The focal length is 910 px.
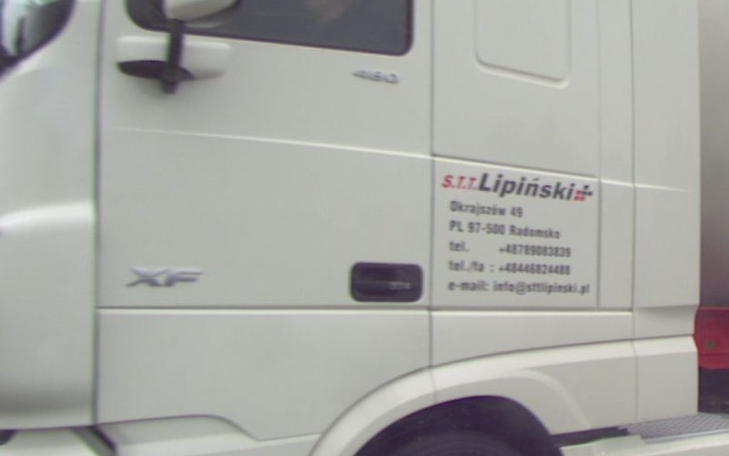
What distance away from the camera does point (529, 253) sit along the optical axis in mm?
3286

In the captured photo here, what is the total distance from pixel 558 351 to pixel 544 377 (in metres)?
0.12

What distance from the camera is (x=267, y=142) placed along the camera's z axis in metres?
2.85

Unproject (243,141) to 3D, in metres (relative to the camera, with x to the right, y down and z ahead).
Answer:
(-0.33, -0.24, 2.75)

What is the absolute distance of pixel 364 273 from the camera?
2915 mm

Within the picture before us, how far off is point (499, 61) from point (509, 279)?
736 mm

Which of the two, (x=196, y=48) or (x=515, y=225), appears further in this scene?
(x=515, y=225)

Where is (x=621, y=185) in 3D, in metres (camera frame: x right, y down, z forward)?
(1.01, -0.17, 3.54)

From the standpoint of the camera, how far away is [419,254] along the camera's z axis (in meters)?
3.02

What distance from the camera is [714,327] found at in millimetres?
3770

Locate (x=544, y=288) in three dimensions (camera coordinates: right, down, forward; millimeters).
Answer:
(658, 211, 3290)

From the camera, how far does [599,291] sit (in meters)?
3.43

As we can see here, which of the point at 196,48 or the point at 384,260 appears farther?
the point at 384,260

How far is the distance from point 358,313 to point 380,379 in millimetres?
218

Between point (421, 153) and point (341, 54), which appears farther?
point (421, 153)

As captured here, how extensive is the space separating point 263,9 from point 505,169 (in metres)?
1.01

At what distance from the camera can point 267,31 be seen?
109 inches

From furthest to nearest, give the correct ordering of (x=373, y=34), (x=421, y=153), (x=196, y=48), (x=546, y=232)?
(x=546, y=232) → (x=421, y=153) → (x=373, y=34) → (x=196, y=48)

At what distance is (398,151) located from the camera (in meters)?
3.04

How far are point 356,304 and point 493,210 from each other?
62cm

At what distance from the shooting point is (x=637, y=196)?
3.57 meters

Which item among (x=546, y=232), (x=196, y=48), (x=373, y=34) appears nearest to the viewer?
(x=196, y=48)

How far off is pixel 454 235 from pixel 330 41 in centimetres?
74
